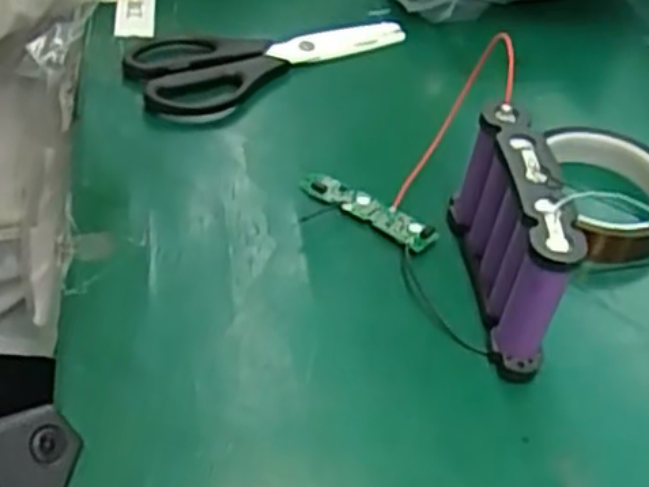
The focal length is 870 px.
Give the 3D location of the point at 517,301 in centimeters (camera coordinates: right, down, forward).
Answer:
(8.6, 2.6, 39.0)

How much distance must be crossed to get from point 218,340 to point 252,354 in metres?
0.018

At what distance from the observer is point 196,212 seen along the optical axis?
467 millimetres

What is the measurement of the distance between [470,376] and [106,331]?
0.173 metres

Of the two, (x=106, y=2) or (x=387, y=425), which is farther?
(x=106, y=2)

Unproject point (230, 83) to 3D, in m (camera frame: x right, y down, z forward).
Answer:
(-0.060, -0.102, 0.556)

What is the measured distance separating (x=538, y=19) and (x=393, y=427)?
0.391 m

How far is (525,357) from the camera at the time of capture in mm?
406

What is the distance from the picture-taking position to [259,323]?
0.430m

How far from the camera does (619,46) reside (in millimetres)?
657

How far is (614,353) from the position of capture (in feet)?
1.476

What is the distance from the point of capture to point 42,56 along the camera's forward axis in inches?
22.91

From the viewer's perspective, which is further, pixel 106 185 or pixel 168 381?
pixel 106 185

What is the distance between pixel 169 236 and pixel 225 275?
0.120 feet

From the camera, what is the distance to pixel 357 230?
47.9cm

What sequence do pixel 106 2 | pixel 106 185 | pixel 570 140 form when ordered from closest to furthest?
pixel 106 185, pixel 570 140, pixel 106 2

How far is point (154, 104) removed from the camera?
533 millimetres

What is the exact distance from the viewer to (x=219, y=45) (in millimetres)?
575

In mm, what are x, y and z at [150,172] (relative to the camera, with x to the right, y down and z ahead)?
(-97, -40, 487)

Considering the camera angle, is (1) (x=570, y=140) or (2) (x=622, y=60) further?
(2) (x=622, y=60)

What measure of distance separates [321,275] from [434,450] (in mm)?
118

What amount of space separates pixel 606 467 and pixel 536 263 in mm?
100

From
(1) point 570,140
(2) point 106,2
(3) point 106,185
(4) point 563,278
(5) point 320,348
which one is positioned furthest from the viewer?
(2) point 106,2
